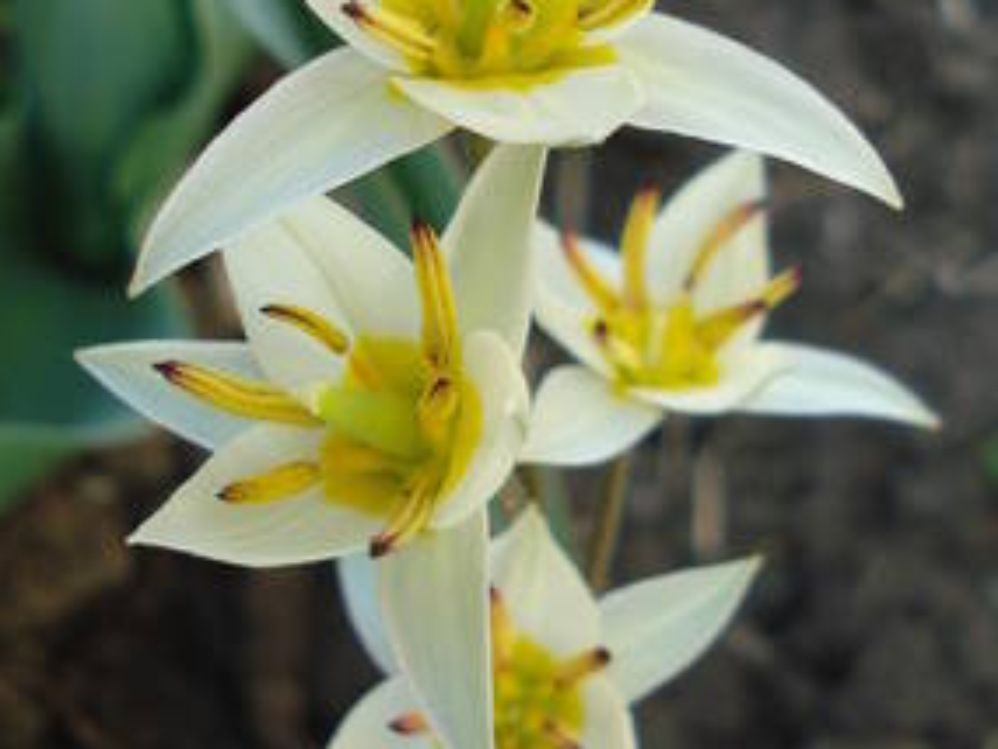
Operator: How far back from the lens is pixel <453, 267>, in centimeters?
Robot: Close to 19.1 centimeters.
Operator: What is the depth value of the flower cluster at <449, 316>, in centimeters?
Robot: Estimated at 19.0 centimeters.
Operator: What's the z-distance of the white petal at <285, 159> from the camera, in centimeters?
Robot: Maybe 18.4 centimeters.
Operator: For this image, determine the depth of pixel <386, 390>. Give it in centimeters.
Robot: That's 20.2 centimeters.
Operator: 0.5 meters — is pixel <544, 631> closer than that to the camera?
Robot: yes
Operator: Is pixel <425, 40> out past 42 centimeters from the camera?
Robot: no
